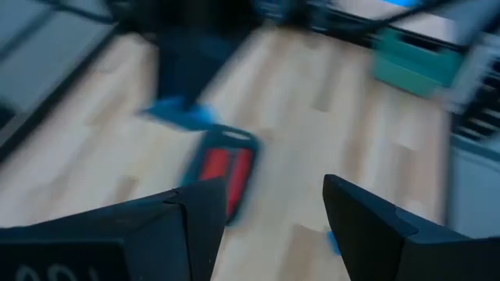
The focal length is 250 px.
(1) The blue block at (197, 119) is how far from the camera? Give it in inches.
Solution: Approx. 6.2 inches.
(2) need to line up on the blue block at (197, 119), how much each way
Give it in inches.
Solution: Left by 1.8 inches / up by 0.6 inches.
